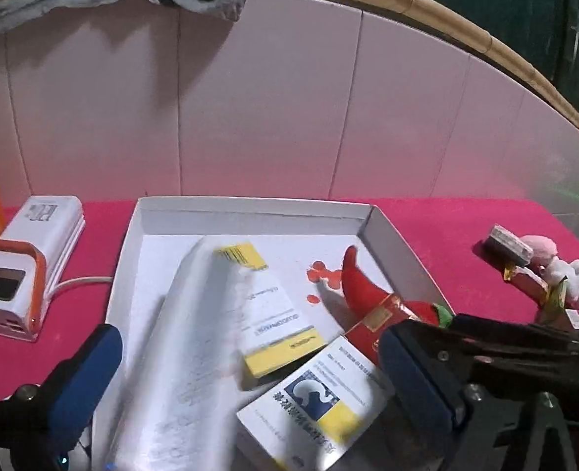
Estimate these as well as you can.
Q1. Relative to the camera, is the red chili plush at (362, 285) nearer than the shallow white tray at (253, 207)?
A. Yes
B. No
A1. A

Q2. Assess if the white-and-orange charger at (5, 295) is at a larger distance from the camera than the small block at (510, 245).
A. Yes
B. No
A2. B

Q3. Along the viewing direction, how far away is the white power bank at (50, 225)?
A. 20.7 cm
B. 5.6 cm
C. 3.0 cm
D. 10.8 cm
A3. A

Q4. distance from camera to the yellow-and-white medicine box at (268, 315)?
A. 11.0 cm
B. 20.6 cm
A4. B

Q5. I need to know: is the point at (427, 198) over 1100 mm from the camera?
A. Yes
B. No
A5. B

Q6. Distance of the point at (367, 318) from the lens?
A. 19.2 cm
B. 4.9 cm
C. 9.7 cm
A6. A

